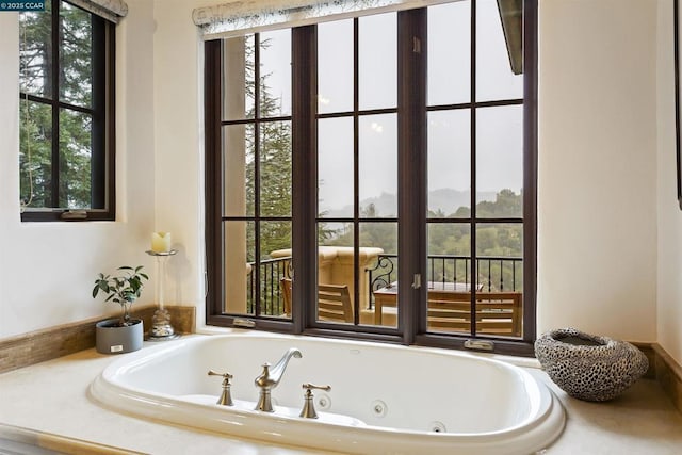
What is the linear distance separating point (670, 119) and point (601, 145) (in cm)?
24

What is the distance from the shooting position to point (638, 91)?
1.59 m

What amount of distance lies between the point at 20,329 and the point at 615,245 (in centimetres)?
218

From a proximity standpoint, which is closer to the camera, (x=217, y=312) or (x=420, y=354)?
(x=420, y=354)

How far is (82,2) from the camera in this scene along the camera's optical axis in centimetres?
197

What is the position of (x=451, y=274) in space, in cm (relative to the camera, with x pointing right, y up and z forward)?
(47, -20, 200)

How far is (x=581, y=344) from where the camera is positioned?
1.50m

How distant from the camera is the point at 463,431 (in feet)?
5.41

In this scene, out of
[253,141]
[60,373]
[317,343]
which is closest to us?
[60,373]

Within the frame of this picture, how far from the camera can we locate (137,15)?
2262 mm

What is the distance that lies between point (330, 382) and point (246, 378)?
39 centimetres

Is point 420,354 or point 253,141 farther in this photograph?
point 253,141

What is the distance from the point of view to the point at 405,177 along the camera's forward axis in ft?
6.48

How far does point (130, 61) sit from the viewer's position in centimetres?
222

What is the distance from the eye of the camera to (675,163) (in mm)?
1368

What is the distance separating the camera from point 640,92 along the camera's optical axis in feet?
5.21

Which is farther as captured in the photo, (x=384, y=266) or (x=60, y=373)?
(x=384, y=266)

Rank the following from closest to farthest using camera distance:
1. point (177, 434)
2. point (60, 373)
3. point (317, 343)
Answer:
point (177, 434) → point (60, 373) → point (317, 343)

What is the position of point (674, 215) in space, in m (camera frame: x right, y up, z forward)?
(0.99, 0.03, 1.38)

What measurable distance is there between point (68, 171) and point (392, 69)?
147 cm

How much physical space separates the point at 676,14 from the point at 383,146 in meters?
1.09

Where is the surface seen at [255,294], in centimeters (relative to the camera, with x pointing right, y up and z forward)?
(-43, -34, 234)

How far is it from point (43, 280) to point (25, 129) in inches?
23.3
